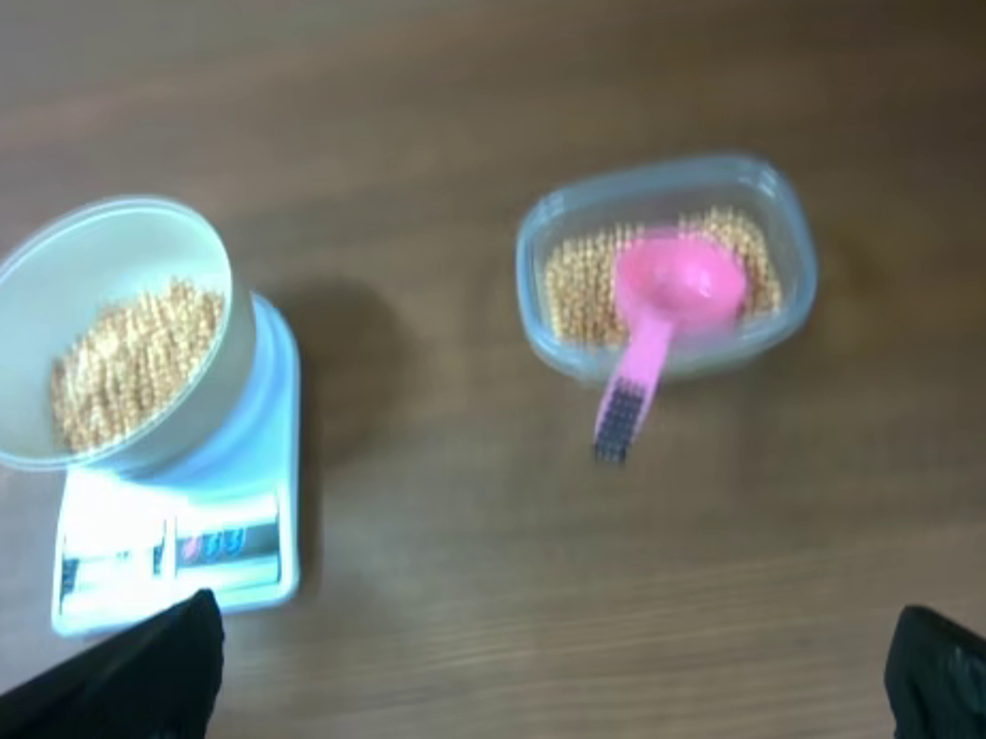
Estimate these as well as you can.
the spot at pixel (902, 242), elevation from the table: 0.0 inches.
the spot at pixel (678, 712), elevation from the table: 0.0 inches.
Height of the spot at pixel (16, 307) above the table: 3.5 inches.
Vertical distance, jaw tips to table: 11.8 inches.
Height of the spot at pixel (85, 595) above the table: 0.7 inches.
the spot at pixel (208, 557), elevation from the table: 0.7 inches.
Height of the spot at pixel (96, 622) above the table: 0.6 inches.
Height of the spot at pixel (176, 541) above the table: 0.8 inches.
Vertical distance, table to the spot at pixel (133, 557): 0.8 inches.
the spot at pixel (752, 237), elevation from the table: 1.6 inches.
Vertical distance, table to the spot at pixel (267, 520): 0.8 inches.
